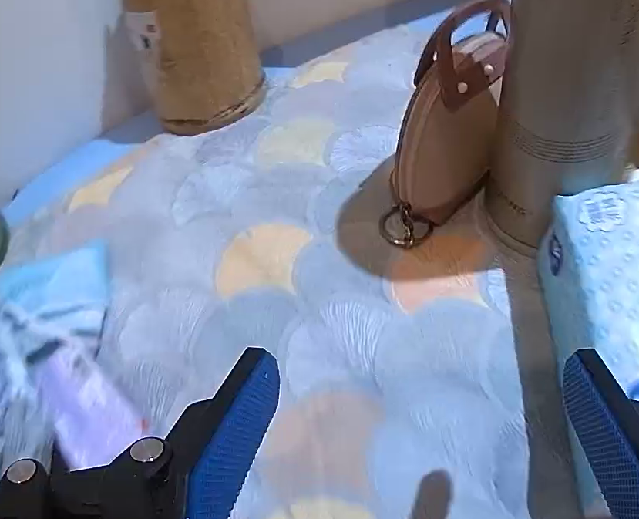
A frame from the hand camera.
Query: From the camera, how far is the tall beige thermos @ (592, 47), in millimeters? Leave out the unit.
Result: 135
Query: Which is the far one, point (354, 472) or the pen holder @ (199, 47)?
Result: pen holder @ (199, 47)
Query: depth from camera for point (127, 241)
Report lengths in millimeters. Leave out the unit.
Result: 277
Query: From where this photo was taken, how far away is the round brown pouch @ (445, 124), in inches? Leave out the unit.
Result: 8.5
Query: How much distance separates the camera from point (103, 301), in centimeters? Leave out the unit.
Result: 24.4
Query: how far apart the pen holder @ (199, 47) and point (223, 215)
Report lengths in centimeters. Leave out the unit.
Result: 11.7
